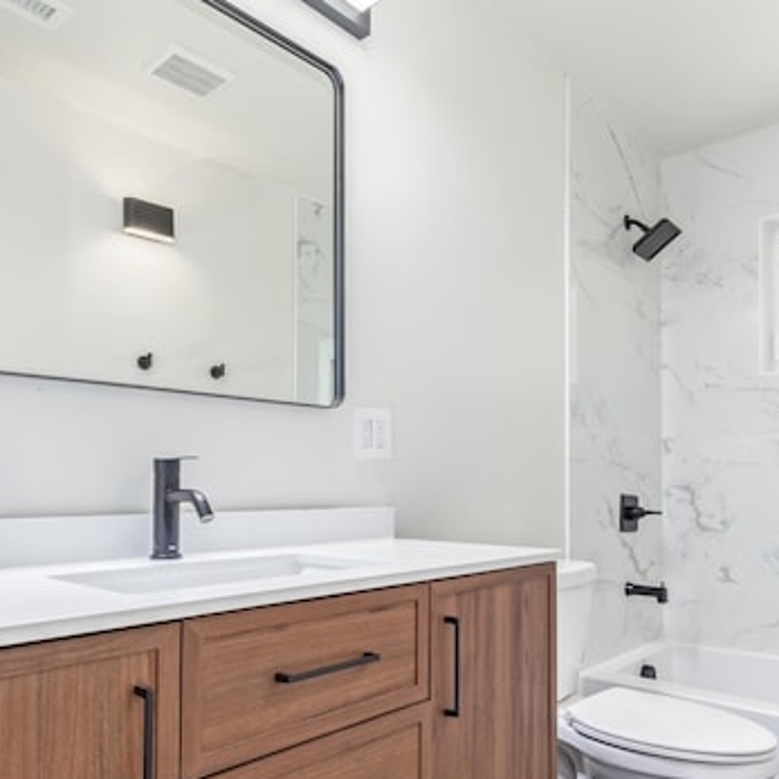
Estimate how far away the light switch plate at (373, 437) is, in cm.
171.4
